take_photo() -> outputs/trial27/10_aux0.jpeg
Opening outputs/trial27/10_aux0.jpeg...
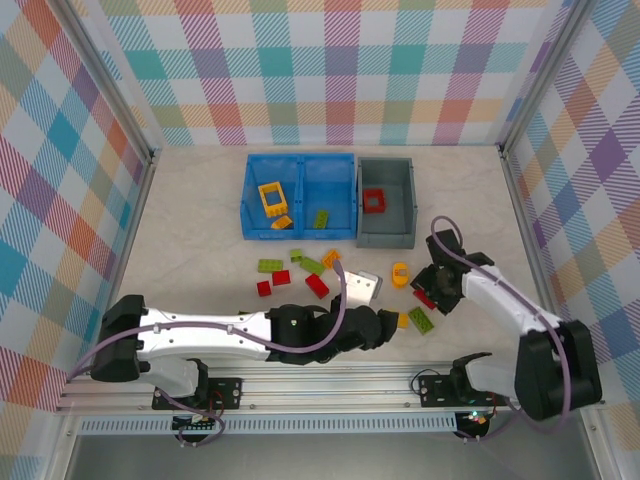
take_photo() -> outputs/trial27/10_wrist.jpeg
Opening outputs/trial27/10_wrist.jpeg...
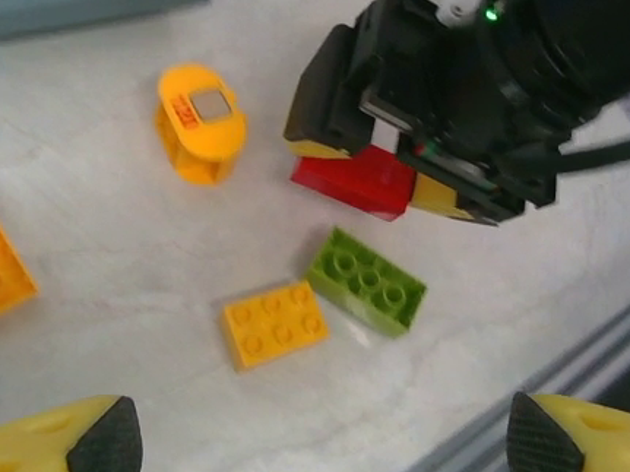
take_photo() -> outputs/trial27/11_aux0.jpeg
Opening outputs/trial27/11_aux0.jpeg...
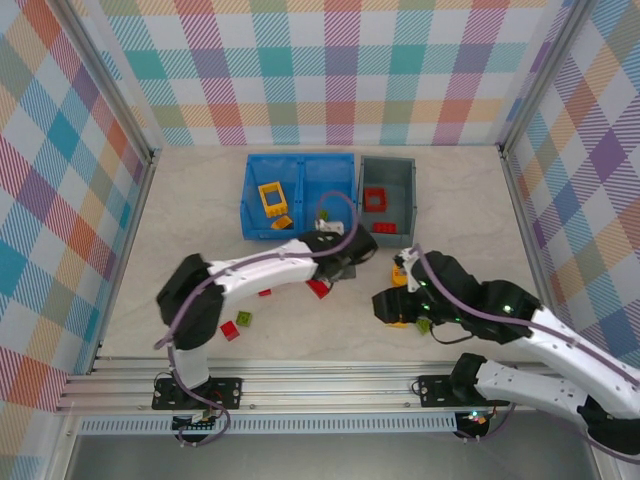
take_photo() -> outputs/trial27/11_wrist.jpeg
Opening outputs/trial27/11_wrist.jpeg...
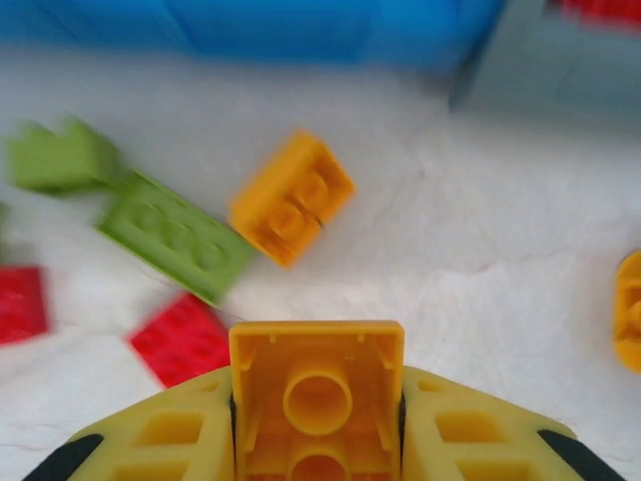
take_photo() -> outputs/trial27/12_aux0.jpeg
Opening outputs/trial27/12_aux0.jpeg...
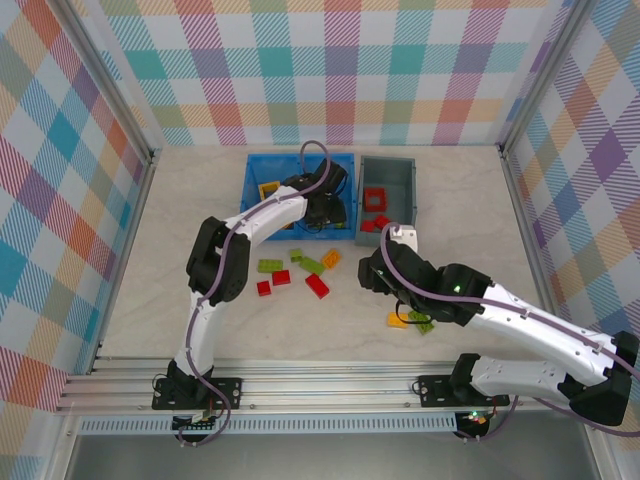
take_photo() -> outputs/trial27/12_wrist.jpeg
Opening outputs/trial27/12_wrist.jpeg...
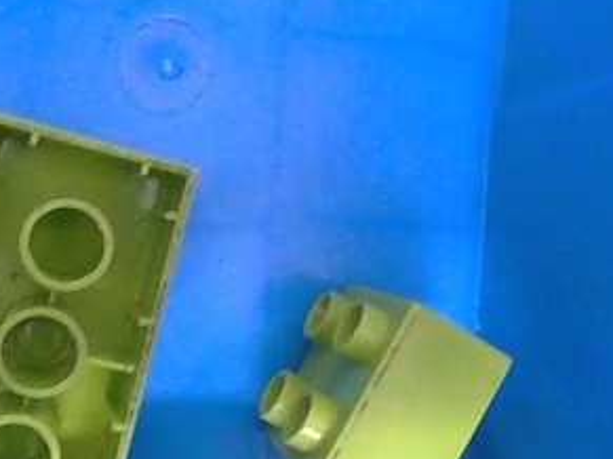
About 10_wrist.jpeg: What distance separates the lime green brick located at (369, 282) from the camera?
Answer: Around 32.3 cm.
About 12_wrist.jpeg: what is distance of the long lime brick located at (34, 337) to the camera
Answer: The camera is 11.8 cm from the long lime brick located at (34, 337).
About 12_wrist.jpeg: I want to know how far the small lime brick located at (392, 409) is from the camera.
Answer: The depth is 12.2 cm.
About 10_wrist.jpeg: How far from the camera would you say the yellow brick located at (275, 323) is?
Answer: 29.1 cm or so.
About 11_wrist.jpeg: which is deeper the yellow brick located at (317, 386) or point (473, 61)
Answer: Point (473, 61), it's more distant.
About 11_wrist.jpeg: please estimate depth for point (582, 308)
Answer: The camera is 19.3 cm from point (582, 308).
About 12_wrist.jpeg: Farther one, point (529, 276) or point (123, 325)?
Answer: point (529, 276)
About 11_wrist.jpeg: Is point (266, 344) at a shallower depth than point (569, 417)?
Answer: yes
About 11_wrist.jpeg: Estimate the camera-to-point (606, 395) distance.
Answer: Point (606, 395) sits about 19.2 cm away.
